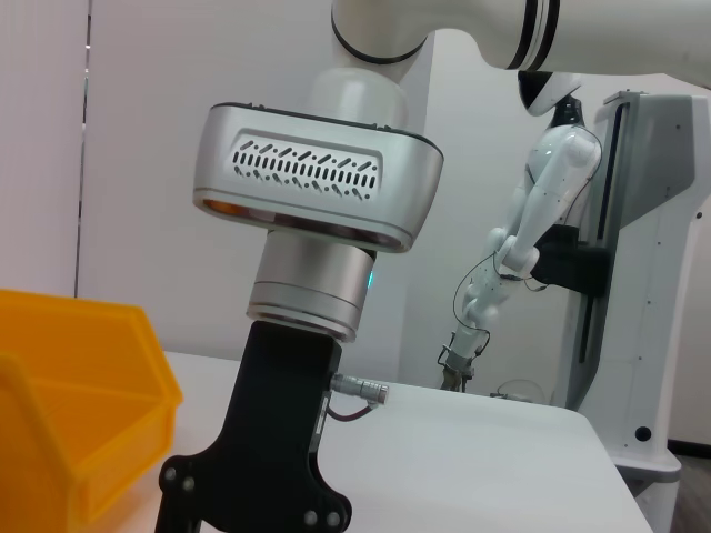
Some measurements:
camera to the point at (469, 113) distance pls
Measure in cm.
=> About 245.9 cm.
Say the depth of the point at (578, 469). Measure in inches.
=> About 22.5 in.
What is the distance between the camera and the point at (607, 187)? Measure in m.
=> About 1.853 m.
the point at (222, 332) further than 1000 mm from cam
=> No.
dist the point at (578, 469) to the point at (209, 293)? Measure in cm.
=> About 45.6 cm.
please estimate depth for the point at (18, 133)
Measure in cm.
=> About 68.5 cm.
